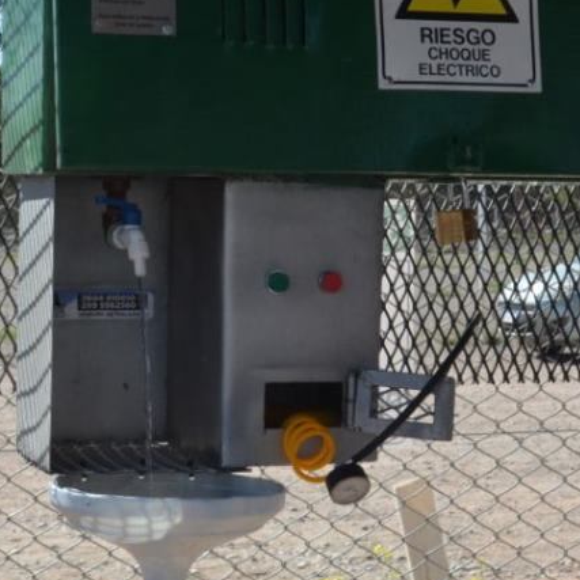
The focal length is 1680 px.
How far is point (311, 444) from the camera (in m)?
2.58
